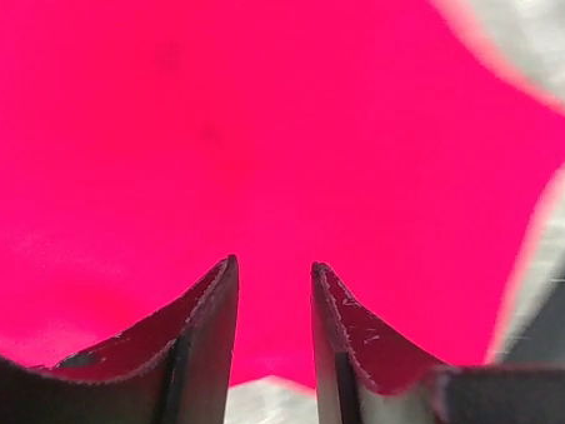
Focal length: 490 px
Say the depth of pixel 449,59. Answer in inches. Approximately 8.0 in
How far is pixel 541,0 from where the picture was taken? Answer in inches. Approximately 8.1 in
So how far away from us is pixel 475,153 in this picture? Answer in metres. Approximately 0.226 m
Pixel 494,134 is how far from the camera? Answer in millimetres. Approximately 225 mm
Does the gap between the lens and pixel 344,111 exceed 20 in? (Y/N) N
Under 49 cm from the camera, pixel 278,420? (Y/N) Y
